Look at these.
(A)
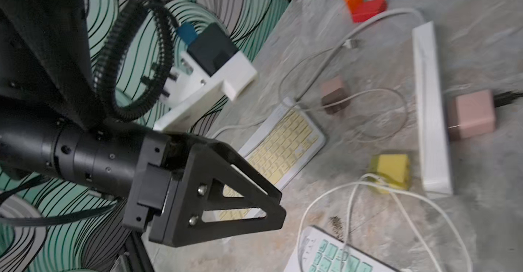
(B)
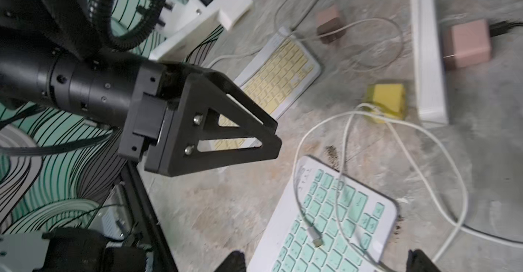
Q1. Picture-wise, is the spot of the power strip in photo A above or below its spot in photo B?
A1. Below

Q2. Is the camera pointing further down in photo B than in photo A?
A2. Yes

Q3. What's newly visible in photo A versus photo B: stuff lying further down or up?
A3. Up

